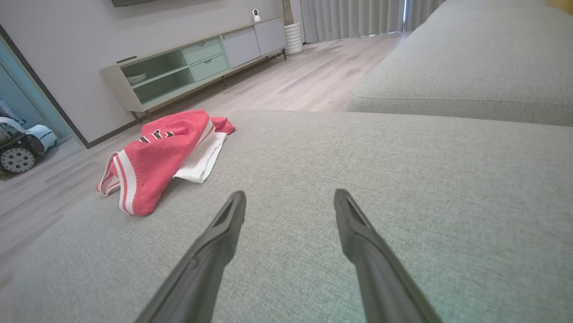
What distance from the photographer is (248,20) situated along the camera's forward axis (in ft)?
8.911

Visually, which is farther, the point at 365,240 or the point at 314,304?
the point at 314,304

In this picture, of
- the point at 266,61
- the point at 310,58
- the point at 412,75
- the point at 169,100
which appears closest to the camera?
the point at 412,75

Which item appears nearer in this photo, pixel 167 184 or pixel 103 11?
pixel 167 184

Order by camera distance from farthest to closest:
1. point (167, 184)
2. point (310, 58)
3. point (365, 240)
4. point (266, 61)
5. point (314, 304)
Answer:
point (266, 61) → point (310, 58) → point (167, 184) → point (314, 304) → point (365, 240)

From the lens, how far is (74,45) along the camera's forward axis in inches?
61.34

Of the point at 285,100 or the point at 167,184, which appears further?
the point at 285,100

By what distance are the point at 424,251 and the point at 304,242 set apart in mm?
78

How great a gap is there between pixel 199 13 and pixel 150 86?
3.399 feet

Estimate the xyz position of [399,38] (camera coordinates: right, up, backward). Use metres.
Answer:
(1.335, 1.663, -2.544)

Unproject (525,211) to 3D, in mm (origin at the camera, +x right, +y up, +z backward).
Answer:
(158, -21, -138)

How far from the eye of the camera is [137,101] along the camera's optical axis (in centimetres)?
171.7

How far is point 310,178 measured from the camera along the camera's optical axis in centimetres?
22.2

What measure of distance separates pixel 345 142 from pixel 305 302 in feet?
0.612

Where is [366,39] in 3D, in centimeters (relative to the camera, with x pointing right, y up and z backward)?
(107.7, 187.9, -292.1)

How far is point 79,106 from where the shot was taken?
1.680 m

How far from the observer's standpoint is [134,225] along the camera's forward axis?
24.1 cm

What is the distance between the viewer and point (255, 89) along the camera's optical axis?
206.7cm

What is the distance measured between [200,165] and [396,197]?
0.778 ft

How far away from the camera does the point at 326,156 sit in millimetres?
247

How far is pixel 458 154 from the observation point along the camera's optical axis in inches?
7.89

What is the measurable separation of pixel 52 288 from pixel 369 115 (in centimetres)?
44.3

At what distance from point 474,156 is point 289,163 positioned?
17.6 centimetres
